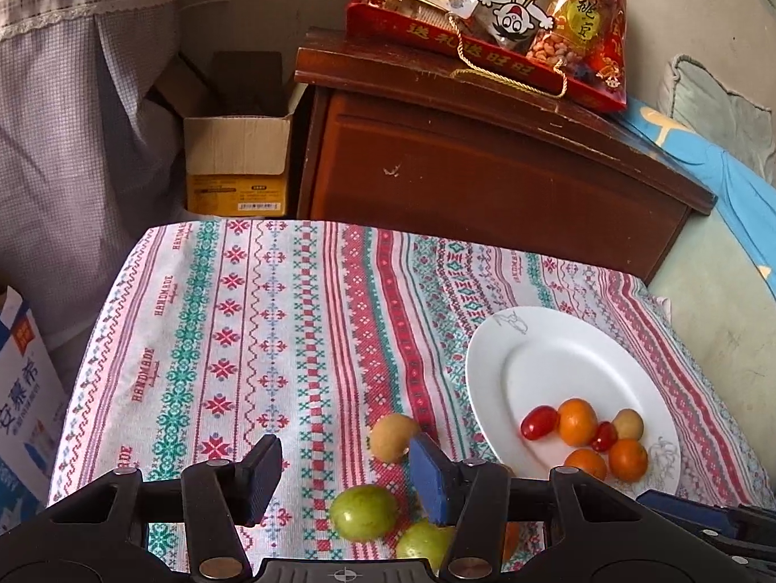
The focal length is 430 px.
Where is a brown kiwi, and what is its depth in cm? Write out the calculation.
Position in the image: (392, 436)
Edge pixels: (377, 459), (405, 415)
Apparent span = √((405 − 377)² + (459 − 415)²) = 52 px
Physical span ≈ 2.9 cm
Distance = focal length × physical span ÷ apparent span = 430 × 2.9 ÷ 52 = 24.0 cm
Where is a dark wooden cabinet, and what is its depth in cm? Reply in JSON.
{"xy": [489, 175], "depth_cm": 36.1}
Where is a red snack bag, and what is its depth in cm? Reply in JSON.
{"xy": [493, 9], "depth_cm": 38.3}
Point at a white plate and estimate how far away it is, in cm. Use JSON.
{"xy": [563, 359], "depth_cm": 32.7}
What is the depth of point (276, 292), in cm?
32.2
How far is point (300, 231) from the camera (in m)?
0.351
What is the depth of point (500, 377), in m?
0.293
